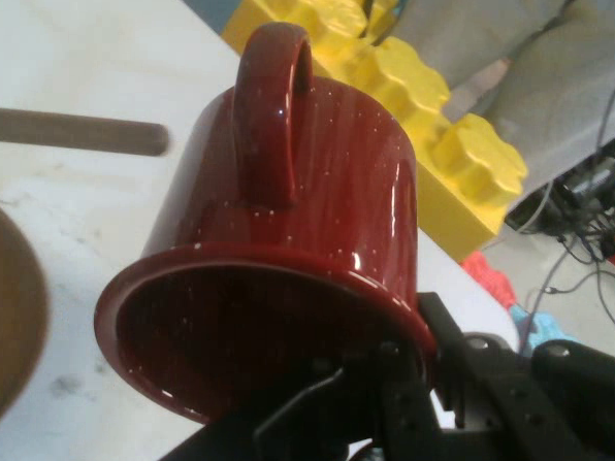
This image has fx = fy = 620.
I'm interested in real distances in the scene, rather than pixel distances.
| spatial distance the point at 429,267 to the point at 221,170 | 37.7 centimetres |
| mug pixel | 291,256 |
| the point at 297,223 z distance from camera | 14.0 centimetres |
